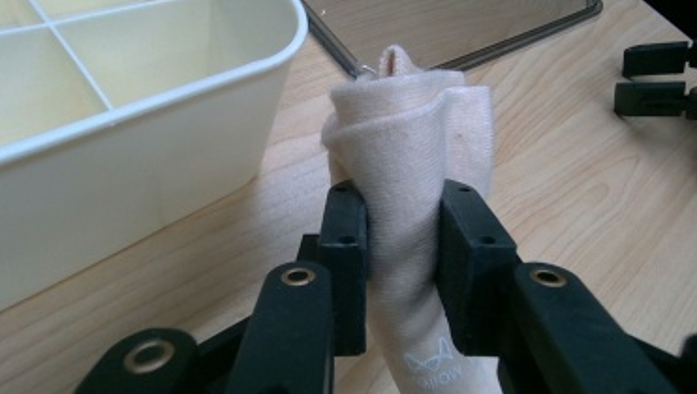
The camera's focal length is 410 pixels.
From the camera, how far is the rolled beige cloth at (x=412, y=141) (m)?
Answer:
About 0.085 m.
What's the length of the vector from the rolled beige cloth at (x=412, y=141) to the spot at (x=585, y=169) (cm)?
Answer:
About 21.0 cm.
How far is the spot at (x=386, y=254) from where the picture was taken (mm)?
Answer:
About 92 mm.
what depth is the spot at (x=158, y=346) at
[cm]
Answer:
About 5.9 cm.
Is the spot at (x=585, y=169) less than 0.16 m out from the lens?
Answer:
No.
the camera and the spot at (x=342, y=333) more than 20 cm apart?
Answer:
No.
